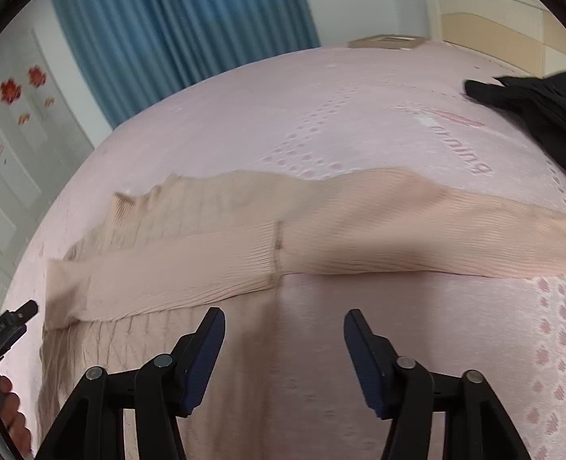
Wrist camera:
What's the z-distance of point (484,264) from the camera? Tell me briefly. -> Estimated at 15.3 cm.
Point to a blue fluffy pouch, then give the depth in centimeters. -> There isn't a blue fluffy pouch in this view.
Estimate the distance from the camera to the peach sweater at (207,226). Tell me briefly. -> Estimated at 25.7 cm.
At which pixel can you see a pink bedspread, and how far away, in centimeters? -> (280,117), 43.2 cm
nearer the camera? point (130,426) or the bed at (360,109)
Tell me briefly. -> Point (130,426), by the look of it.
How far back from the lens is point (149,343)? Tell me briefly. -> Looks like 17.7 cm.
